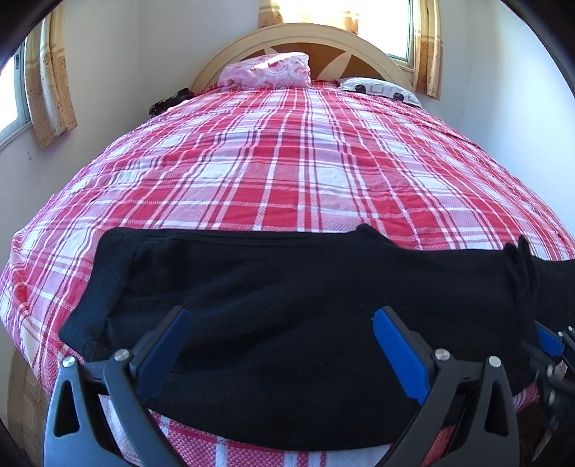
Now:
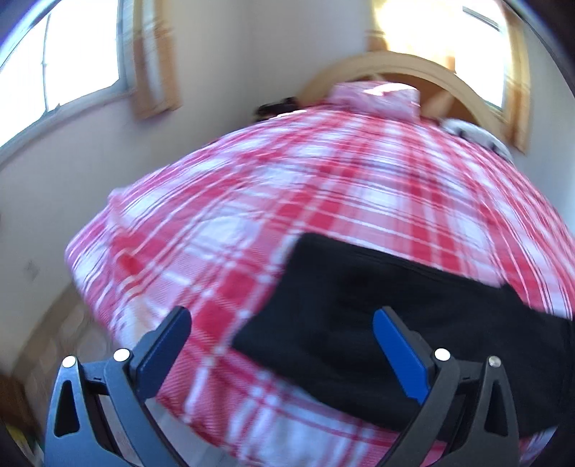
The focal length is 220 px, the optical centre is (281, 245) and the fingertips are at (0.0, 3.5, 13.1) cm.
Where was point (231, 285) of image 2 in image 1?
[73, 290]
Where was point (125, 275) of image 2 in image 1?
[19, 303]
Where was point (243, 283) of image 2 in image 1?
[80, 287]
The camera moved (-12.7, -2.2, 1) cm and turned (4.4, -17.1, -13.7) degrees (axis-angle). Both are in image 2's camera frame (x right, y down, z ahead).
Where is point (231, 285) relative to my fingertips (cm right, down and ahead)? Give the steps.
Match in image 1: (73, 290)
Lens distortion: too large to triangulate
Estimated depth ≈ 19.7 cm
Right of the camera ≈ -4.6 cm
Down from the camera ≈ 3.7 cm
From the fingertips = (right, down, depth) − fingertips = (-4.6, 3.7, 19.7) − (0.0, 3.5, 13.1) = (-4.6, 0.2, 6.6) cm
Would closing now pinch that exact spot? no
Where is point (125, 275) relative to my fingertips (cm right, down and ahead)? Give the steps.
Match in image 1: (19, 303)
Lens distortion: too large to triangulate
Estimated depth ≈ 18.9 cm
Right of the camera ≈ -16.5 cm
Down from the camera ≈ 3.2 cm
From the fingertips = (right, down, depth) − fingertips = (-16.5, 3.2, 18.9) − (0.0, 3.5, 13.1) = (-16.5, -0.3, 5.8) cm
Would closing now pinch that exact spot? no
